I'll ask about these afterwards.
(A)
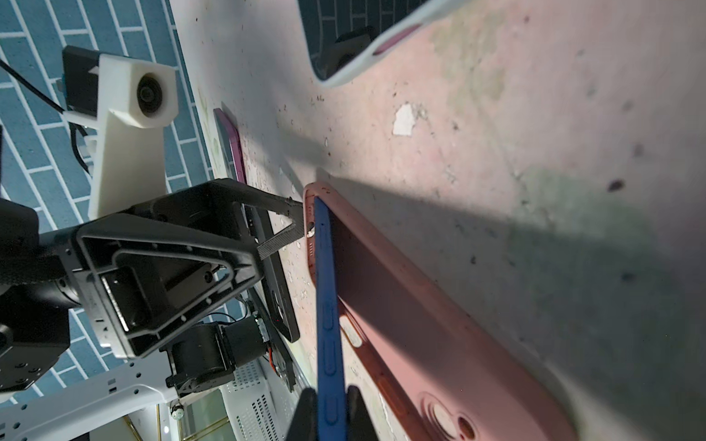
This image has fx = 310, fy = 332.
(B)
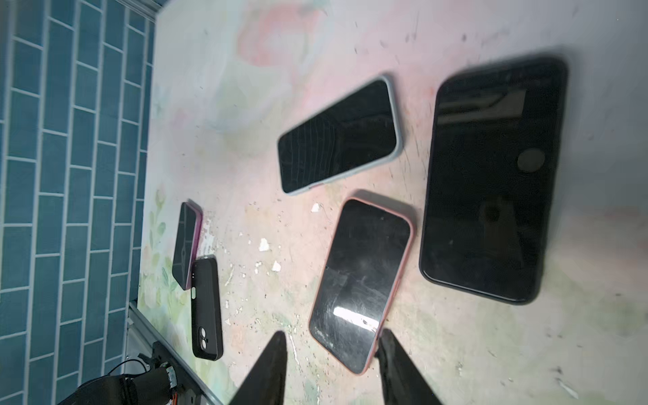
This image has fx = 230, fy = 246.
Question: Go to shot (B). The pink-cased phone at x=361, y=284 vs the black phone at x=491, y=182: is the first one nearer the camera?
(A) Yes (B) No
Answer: (B)

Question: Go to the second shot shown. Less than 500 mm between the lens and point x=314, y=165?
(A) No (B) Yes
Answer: (B)

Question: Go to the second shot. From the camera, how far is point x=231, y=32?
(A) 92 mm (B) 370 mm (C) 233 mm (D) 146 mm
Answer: (B)

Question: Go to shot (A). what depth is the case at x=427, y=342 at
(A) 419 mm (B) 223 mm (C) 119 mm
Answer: (C)

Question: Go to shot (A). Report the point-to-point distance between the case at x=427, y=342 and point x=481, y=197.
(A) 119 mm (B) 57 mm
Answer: (B)

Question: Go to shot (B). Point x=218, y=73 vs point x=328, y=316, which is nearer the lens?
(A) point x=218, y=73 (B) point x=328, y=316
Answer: (B)

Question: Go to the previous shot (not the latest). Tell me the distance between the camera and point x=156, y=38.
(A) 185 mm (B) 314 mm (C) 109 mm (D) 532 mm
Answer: (D)

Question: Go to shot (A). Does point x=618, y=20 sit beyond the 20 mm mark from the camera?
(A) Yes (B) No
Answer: (A)

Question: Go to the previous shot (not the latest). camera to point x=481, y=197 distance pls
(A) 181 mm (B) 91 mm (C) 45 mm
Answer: (B)

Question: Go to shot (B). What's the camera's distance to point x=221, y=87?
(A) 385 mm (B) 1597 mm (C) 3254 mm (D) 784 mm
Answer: (A)

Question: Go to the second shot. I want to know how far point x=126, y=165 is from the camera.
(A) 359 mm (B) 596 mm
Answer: (B)

